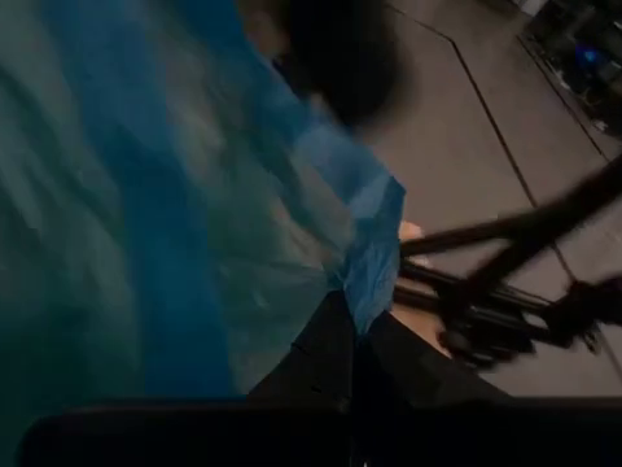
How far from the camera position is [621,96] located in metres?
4.255

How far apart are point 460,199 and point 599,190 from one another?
217.0cm

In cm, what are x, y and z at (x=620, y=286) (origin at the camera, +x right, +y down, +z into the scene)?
(46.8, 8.0, 62.5)

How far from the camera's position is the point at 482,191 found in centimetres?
270.2

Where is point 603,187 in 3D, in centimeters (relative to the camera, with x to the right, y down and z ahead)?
(32.3, -5.1, 45.8)

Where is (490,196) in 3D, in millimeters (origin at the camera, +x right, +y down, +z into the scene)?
(1164, -239, 2706)

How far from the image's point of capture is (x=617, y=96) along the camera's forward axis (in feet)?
14.035

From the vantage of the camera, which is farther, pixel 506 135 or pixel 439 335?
pixel 506 135

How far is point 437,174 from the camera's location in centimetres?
260.8

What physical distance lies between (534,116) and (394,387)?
4.470m

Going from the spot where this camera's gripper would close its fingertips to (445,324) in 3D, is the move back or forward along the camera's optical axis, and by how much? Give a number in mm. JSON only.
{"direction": "forward", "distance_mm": 527}

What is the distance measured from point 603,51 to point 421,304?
529.5 centimetres

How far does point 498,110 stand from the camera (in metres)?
3.572

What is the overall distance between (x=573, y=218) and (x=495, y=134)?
3141mm

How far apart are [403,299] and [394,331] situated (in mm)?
566

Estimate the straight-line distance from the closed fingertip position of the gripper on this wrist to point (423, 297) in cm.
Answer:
55.9

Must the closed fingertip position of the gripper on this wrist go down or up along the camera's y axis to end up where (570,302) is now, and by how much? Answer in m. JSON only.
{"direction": "down", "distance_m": 0.098}

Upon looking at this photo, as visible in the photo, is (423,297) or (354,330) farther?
(423,297)

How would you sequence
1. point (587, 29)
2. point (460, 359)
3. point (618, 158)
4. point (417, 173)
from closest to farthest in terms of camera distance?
point (618, 158) → point (460, 359) → point (417, 173) → point (587, 29)

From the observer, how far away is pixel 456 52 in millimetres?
4021

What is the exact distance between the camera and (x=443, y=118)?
309.0 cm

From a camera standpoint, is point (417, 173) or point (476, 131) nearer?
point (417, 173)

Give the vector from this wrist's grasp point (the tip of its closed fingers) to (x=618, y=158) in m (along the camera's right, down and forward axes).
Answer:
(0.322, -0.100, 0.338)

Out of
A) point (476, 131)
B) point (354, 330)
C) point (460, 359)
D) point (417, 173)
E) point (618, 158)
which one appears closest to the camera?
point (354, 330)

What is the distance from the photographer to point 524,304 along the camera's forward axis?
2.396ft

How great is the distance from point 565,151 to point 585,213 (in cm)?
378.8

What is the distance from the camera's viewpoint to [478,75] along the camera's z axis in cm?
388.2
